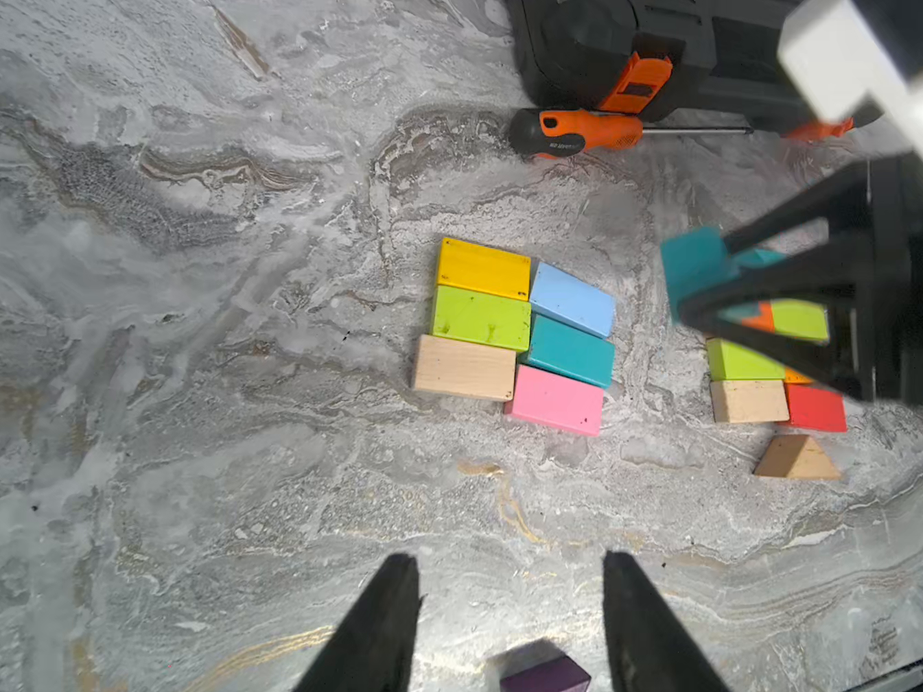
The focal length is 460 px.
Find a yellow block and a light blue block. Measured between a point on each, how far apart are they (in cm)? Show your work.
Yellow block: pixel (483, 269), depth ≈ 28.8 cm
Light blue block: pixel (565, 300), depth ≈ 30.3 cm
Difference across the image ≈ 5.6 cm
Depth difference = 30.3 - 28.8 = 1.5 cm
Straight-line distance = √(difference across the image² + depth difference²) = √(5.6² + 1.5²) = 5.8 cm
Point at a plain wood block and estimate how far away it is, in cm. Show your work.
Pixel: (464, 369)
Edge pixels: (415, 361), (514, 375)
Apparent size = √((514 - 415)² + (375 - 361)²) = 100 px
Real size ≈ 5.9 cm
Depth = focal length × real size / apparent size = 460 × 5.9 / 100 = 27.1 cm
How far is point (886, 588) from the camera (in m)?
0.36
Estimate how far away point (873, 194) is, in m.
0.17
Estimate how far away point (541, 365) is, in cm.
28.8
